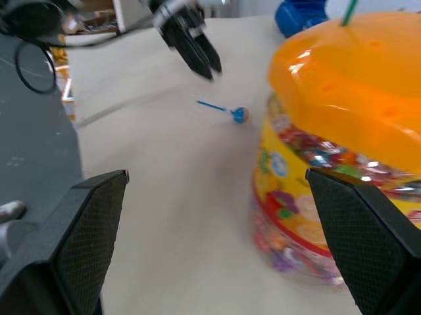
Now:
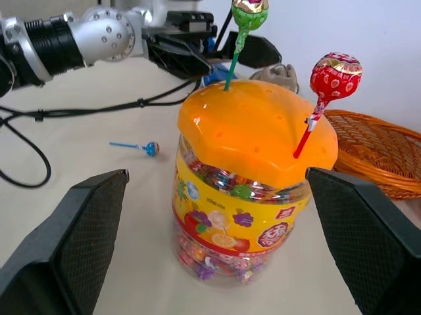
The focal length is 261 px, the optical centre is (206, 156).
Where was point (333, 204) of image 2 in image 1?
on the gripper
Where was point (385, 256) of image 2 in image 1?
on the gripper
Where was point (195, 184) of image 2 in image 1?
[284, 157]
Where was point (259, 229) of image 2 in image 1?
hidden
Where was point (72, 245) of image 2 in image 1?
on the gripper
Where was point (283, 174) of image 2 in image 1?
out of view
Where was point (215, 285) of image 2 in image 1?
[294, 281]
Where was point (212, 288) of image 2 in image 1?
[289, 284]
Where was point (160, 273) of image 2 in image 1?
[231, 253]
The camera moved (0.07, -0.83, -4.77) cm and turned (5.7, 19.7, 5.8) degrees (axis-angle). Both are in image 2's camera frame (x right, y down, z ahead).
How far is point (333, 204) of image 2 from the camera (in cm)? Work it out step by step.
Same point in image 1: it moves with the camera, so can't triangulate
Depth by eye: about 8.3 cm
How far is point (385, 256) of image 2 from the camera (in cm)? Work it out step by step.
Same point in image 1: it moves with the camera, so can't triangulate
Depth by eye: about 6.0 cm
